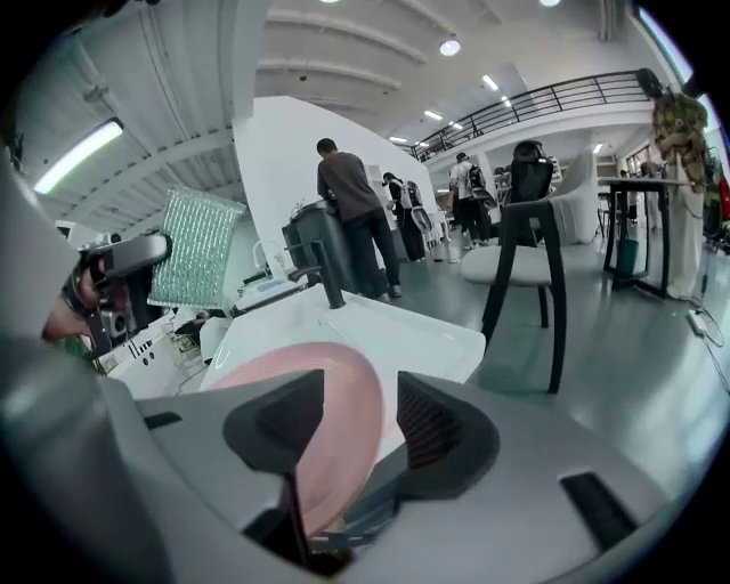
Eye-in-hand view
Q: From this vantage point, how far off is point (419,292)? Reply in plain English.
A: Approximately 5.4 feet.
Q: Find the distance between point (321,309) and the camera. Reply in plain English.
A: Depth: 1.6 feet.
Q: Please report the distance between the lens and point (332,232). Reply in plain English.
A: Looks like 4.8 feet.
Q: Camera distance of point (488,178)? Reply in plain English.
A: It's roughly 12.4 feet from the lens.
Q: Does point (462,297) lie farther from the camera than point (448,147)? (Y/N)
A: N.
